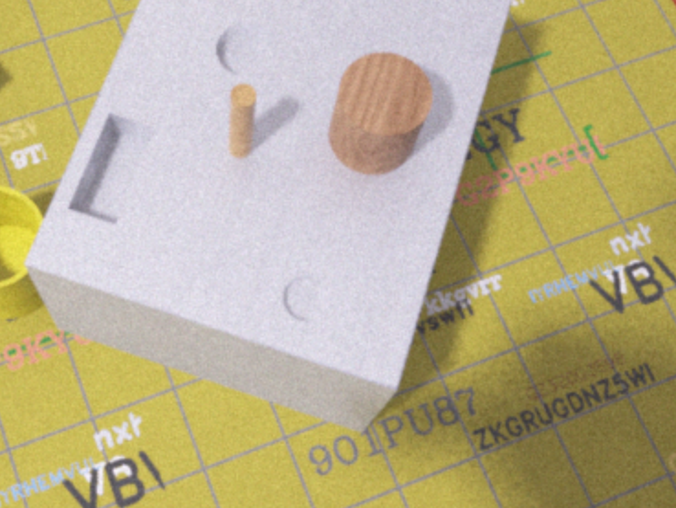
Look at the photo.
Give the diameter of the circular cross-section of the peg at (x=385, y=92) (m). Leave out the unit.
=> 0.03
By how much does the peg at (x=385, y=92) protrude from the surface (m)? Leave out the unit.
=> 0.03
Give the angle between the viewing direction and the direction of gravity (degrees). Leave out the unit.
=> 22
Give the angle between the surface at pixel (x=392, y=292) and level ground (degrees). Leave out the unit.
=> 0
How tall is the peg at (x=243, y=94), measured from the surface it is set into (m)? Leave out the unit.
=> 0.03
